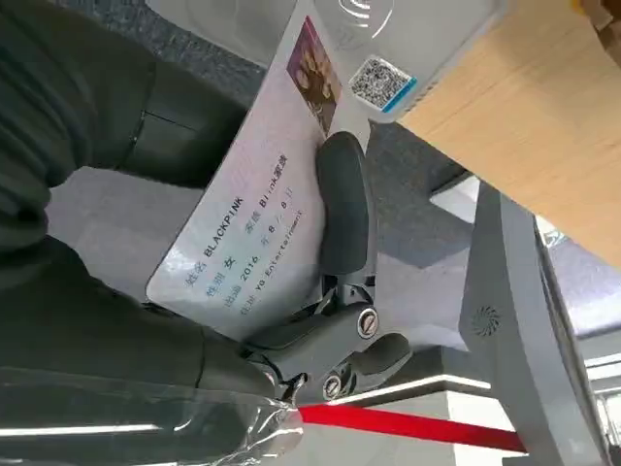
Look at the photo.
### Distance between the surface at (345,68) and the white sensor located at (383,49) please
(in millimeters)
The distance is about 17mm.

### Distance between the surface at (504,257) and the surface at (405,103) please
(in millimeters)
The distance is about 1103mm.

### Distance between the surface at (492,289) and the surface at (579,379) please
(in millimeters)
The distance is about 478mm.

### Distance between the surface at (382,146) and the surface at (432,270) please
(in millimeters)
The distance is about 930mm.

